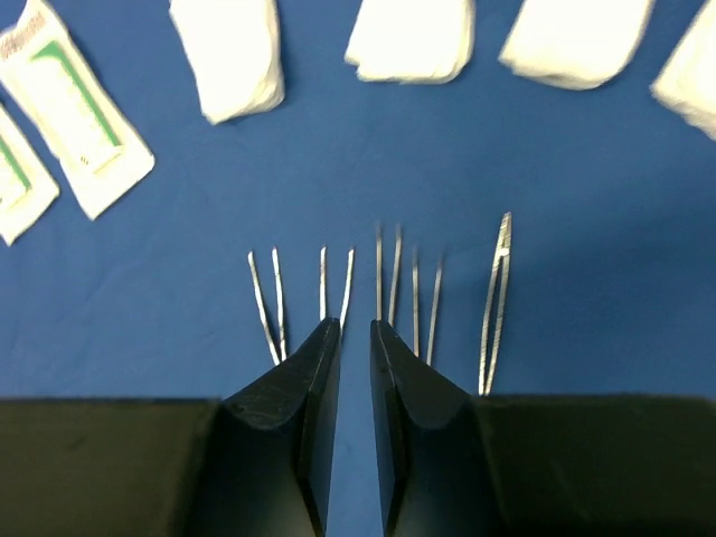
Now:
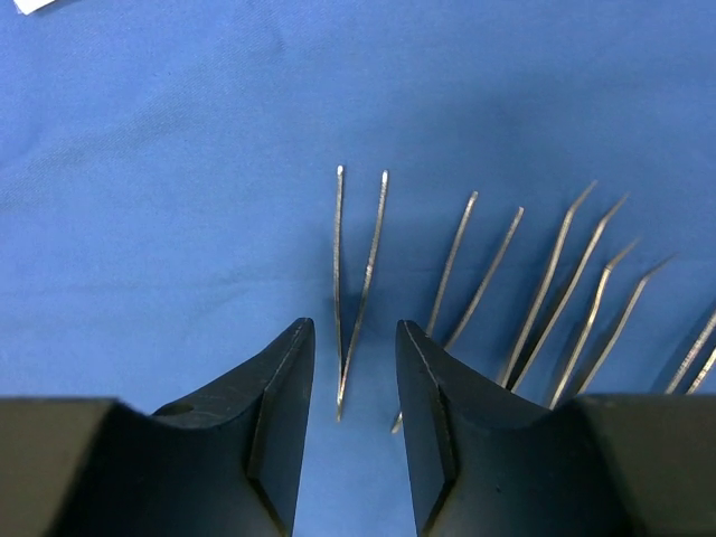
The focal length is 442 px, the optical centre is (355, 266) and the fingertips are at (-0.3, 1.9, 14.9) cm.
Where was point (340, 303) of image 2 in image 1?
[271, 333]
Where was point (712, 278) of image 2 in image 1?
[479, 260]
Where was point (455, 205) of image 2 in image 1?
[317, 255]
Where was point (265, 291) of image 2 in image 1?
[230, 335]
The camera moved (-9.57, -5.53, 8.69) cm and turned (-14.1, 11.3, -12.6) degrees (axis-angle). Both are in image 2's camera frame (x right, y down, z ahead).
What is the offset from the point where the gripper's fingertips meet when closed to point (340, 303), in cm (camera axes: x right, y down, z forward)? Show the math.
Same point in image 1: (271, 333)
Lens distortion: small
Without the rotation = (271, 333) rotated by (14.1, -11.3, 12.6) degrees = (175, 194)
Shift in x = 175 − 340 = -165 px
Pixels from centre = 175 − 355 = -180 px
Depth = (focal length × move right − pixels from centre × move ahead) ÷ shift = (442 × (-9.57) − (-180) × 8.69) ÷ (-165) = (-4229.94 − (-1564.2)) ÷ (-165) = -2665.74 ÷ (-165) = 16.2 cm
Right of the camera = (x − centre x) × depth ÷ focal length = (340 − 355) × 16.2 ÷ 442 = -0.5 cm
Down from the camera = (y − centre y) × depth ÷ focal length = (303 − 266) × 16.2 ÷ 442 = 1.4 cm
From the fingertips = (right, down, depth) − fingertips = (-0.5, 1.4, 16.2) − (-0.3, 1.9, 14.9) = (-0.2, -0.5, 1.3) cm
Would the fingertips close on that exact spot? maybe
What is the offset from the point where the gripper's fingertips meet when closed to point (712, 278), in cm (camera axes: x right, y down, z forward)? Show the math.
Same point in image 1: (479, 260)
Lens distortion: small
Without the rotation = (479, 260) rotated by (14.1, -11.3, 12.6) degrees = (401, 169)
Shift in x = 401 − 712 = -311 px
Pixels from centre = 401 − 355 = 46 px
Depth = (focal length × move right − pixels from centre × move ahead) ÷ shift = (442 × (-9.57) − 46 × 8.69) ÷ (-311) = (-4229.94 − 399.74) ÷ (-311) = -4629.68 ÷ (-311) = 14.9 cm
Right of the camera ≈ 12.2 cm
Down from the camera ≈ 0.4 cm
From the fingertips = (right, down, depth) − fingertips = (12.2, 0.4, 14.9) − (-0.3, 1.9, 14.9) = (12.5, -1.5, 0.0) cm
Would the fingertips close on that exact spot? no
